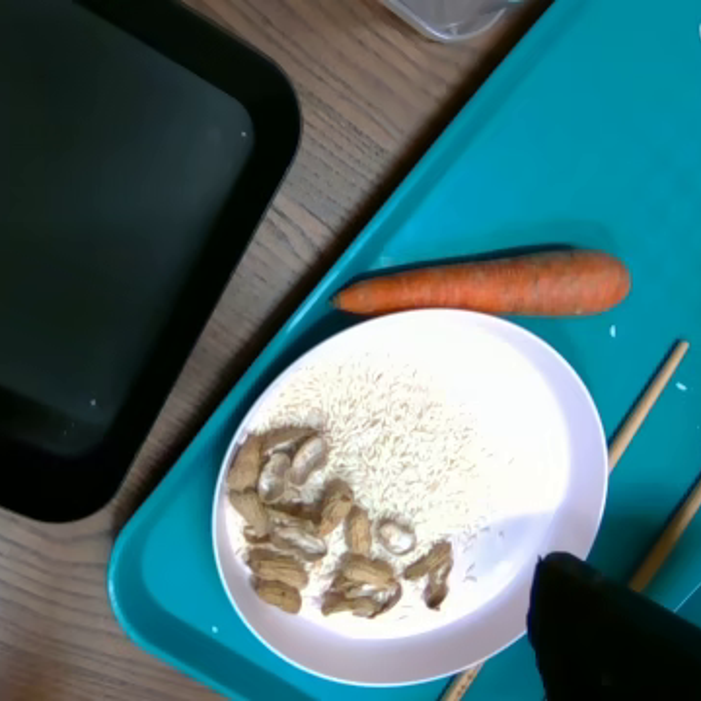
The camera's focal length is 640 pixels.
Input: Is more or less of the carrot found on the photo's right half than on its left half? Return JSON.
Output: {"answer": "more"}
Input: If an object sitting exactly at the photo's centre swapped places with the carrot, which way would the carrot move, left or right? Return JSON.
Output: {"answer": "left"}
